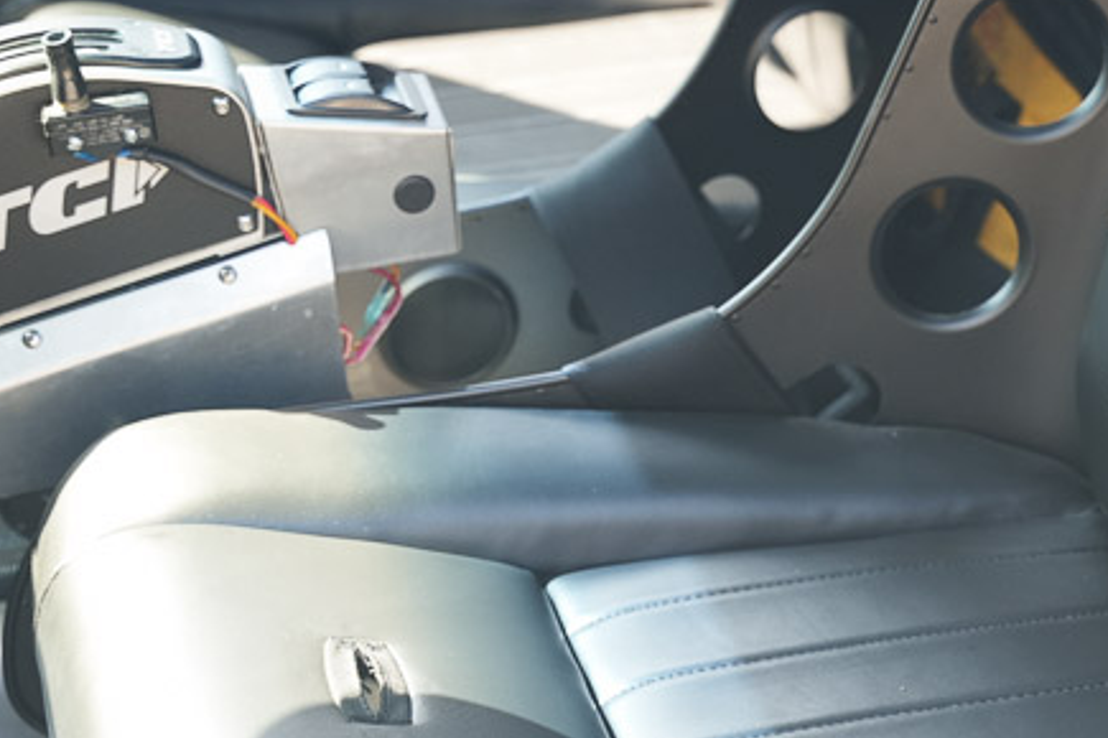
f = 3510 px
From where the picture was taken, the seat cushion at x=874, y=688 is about 1.68 m away.
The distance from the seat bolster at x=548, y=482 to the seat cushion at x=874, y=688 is 0.22 m.
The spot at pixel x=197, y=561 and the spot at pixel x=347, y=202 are 0.33 m apart.
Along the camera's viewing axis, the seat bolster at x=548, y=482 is 1.79 m out.
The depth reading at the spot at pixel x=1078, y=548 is 1.80 m.
